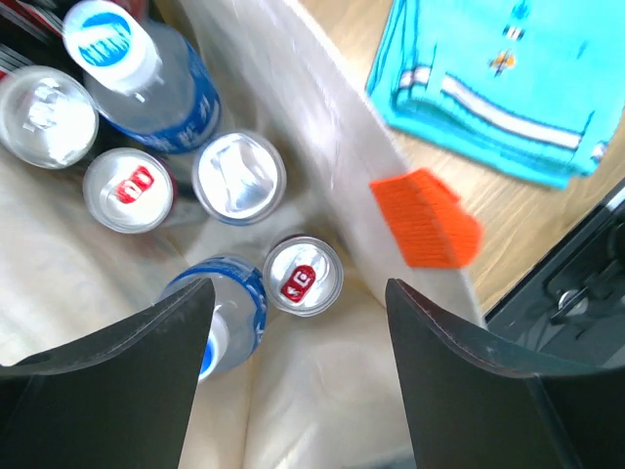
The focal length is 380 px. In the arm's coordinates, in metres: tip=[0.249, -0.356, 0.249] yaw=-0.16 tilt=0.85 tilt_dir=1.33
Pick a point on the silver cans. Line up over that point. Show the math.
Silver cans: pixel (303, 277)
Spot straight below the gripper: (292, 264)
Gap right in the image ≈ 0.007 m
Gap up in the image ≈ -0.008 m
Image right, in the arm's axes = (cos(yaw), sin(yaw)) = (cos(-0.16), sin(-0.16)) = (0.987, -0.159)
Image up, in the arm's axes = (-sin(yaw), cos(yaw)) = (0.159, 0.987)
Move = gap right × image right + gap up × image up = 0.007 × (0.987, -0.159) + (-0.008) × (0.159, 0.987) = (0.006, -0.009) m
New position = tip + move = (0.249, -0.356) + (0.006, -0.009) = (0.255, -0.365) m
Length of the move = √(0.006² + (-0.009)²) = 0.011 m
Lined up already (within 0.02 m)? 0.011 < 0.02, so yes
